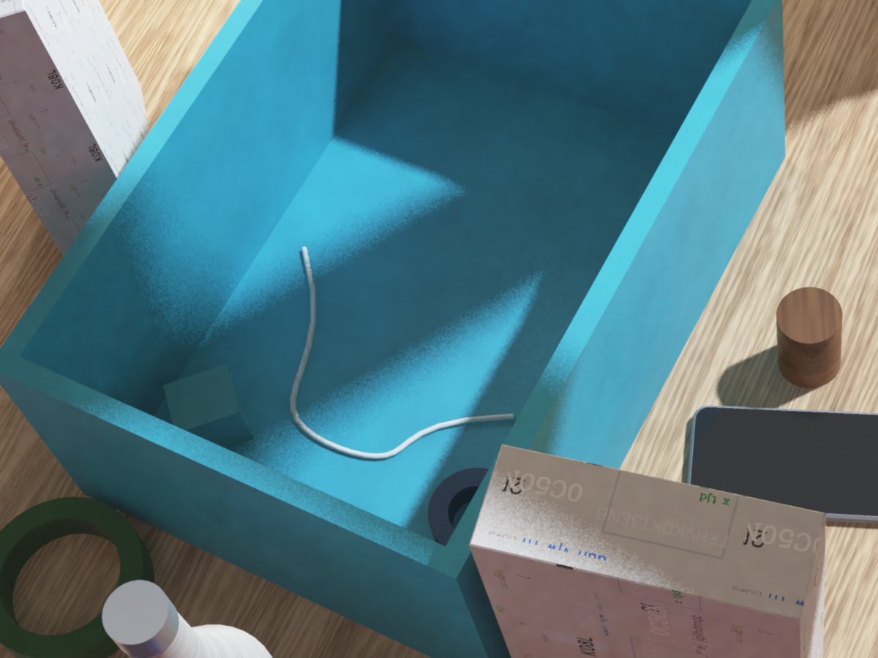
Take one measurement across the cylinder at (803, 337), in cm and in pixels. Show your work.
Actual span ≈ 3.7 cm
Endpoints: (777, 337), (841, 337)
Span in the image = 841 − 777 = 64 px
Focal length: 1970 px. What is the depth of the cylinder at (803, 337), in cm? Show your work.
Distance from the camera = focal length × actual span / span in the image = 1970 × 3.7 / 64 = 113.9 cm
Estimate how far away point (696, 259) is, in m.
1.17
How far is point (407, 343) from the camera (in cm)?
125.2
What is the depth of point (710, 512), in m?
0.93
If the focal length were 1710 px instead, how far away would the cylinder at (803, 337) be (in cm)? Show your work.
Distance from the camera = focal length × actual span / span in the image = 1710 × 3.7 / 64 = 98.9 cm
